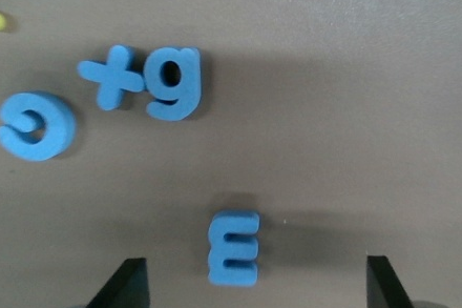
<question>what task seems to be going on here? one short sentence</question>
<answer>A gripper seems to be getting ready to pick up blue character shapes from a flat surface.</answer>
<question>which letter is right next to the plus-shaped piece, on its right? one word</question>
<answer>g</answer>
<question>In this wrist-cam shot, is the plus seen at <111, 76> on the left or the right side of the fingers?</question>
<answer>left</answer>
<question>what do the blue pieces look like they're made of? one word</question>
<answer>Foam</answer>
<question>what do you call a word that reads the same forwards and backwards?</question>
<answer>A palindrome</answer>
